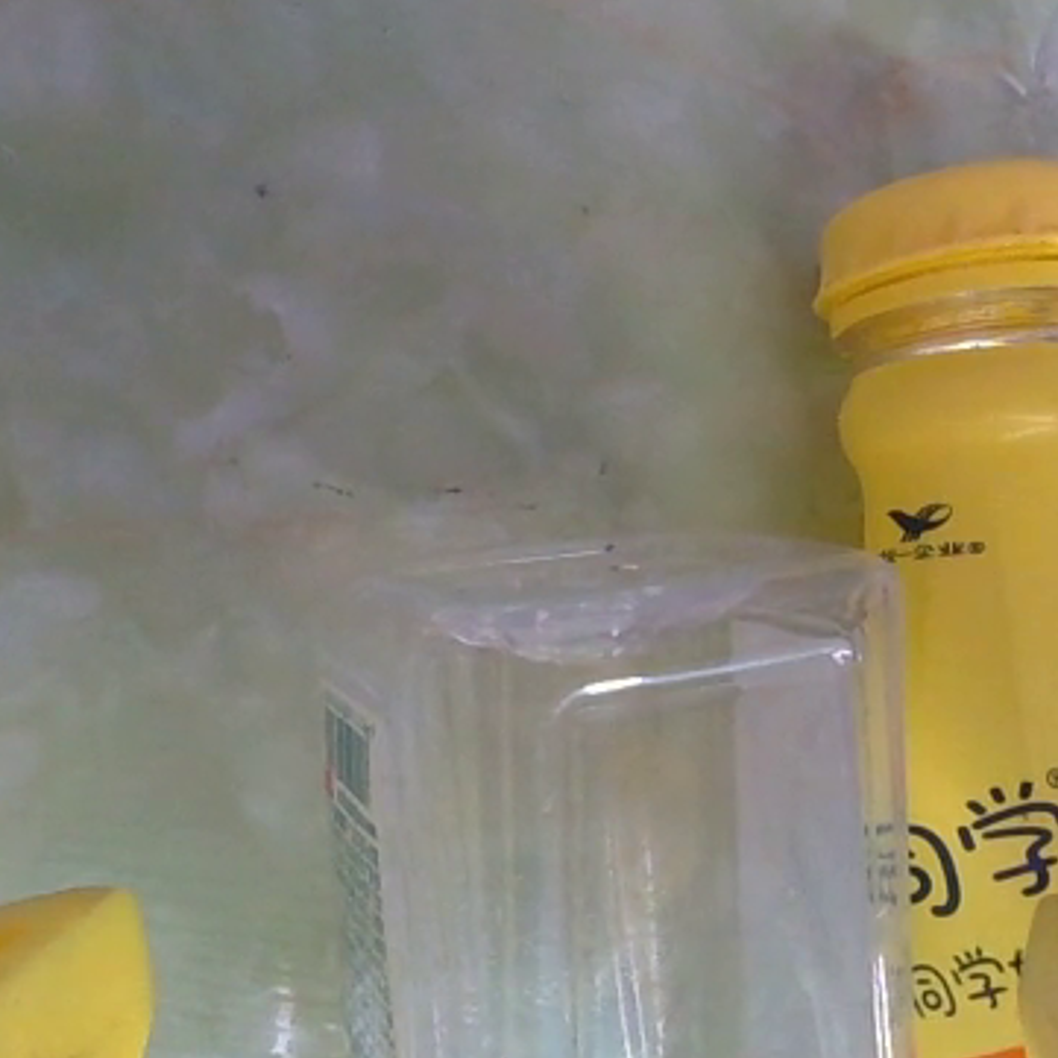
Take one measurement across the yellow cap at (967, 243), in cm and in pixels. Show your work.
True size ~ 1.7 cm
Edges: (957, 169), (974, 291)
Size in pixels = sqrt((974 - 957)**2 + (291 - 169)**2) = 123 px
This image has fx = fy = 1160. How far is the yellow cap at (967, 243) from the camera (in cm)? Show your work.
Depth = focal length * true size / size in pixels = 1160 * 1.7 / 123 = 16.0 cm
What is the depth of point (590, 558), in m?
0.17
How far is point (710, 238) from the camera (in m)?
0.18
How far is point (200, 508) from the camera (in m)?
0.15
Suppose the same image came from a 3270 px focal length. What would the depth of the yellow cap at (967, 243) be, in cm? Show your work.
Depth = focal length * true size / size in pixels = 3270 * 1.7 / 123 = 45.2 cm
